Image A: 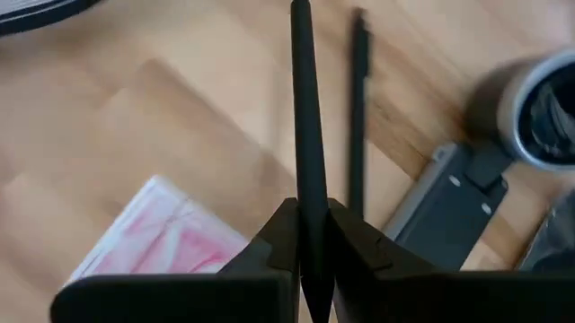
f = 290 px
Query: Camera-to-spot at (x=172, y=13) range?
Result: 6.6 inches.
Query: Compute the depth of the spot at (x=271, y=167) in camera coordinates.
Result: 6.6 inches.
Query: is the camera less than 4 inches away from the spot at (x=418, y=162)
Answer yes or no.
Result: No.
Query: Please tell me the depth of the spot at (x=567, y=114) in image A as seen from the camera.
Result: 5.5 inches.
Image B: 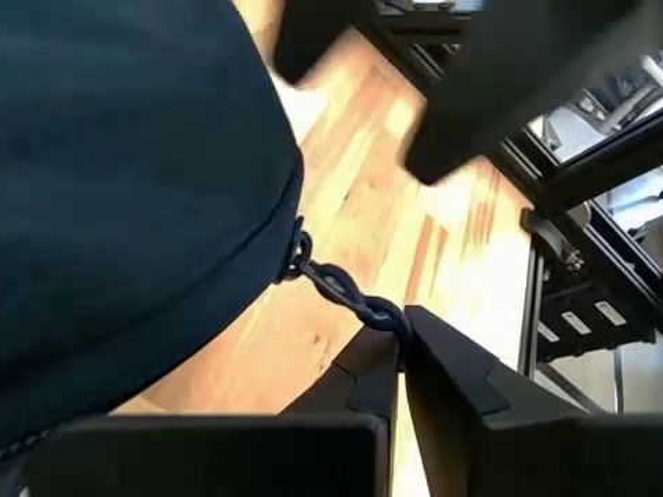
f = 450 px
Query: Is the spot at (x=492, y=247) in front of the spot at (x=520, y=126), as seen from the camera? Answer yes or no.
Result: No.
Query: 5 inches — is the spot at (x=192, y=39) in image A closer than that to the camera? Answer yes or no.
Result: No.
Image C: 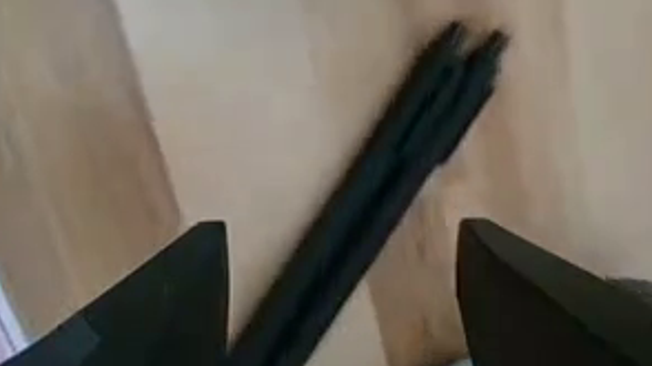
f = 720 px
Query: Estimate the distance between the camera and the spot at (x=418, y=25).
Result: 8.2 inches.
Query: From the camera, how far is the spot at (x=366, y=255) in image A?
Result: 2.5 inches.
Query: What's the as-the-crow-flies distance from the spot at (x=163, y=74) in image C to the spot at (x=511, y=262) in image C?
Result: 4.5 inches.
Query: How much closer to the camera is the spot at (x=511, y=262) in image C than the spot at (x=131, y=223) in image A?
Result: 1.7 inches.
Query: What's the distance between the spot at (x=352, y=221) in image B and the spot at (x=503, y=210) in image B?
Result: 7.4 inches.
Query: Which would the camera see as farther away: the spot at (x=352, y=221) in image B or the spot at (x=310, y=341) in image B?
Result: The spot at (x=352, y=221) in image B.
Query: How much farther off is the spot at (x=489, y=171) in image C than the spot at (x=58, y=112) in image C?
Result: 2.3 inches.
